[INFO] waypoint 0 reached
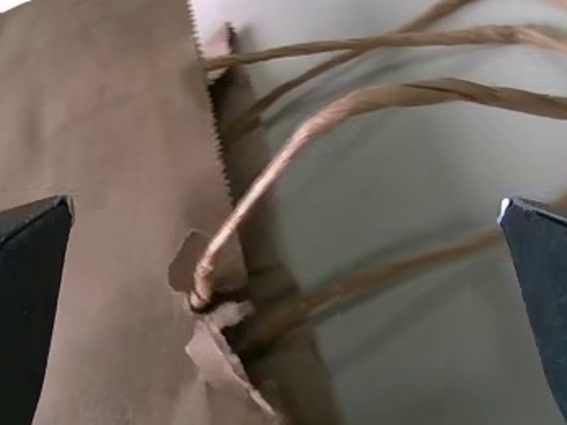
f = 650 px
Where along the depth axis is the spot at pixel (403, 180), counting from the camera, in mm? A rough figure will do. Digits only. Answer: 150
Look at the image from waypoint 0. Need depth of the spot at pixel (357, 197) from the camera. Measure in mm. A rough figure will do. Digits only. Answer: 154
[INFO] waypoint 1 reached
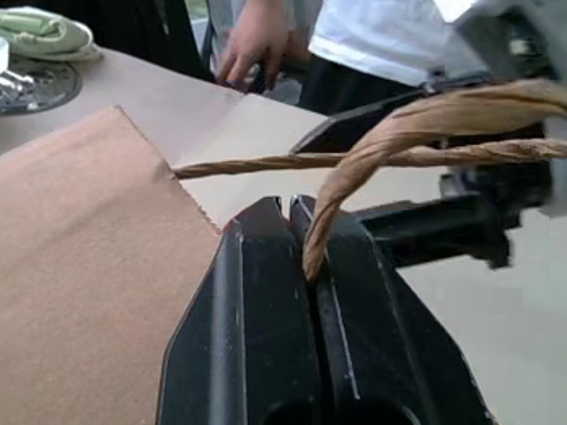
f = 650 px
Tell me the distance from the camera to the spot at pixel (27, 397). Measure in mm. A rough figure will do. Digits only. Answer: 111
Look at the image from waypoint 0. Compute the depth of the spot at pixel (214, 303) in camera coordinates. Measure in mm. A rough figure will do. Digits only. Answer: 133
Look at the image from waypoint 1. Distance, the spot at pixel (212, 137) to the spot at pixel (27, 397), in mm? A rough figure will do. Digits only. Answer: 510
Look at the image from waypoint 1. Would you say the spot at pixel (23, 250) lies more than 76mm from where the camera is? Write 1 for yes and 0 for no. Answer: 1
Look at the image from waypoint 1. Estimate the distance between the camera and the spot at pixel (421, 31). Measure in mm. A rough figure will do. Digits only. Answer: 774
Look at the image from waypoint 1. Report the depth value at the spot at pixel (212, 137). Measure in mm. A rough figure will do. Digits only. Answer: 609
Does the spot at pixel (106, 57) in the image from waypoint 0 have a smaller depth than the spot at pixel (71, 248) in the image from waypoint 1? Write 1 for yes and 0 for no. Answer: 0
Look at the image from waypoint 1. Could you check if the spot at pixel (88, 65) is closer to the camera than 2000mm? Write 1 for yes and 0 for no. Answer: 1
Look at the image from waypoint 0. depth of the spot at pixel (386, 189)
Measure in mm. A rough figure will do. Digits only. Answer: 151
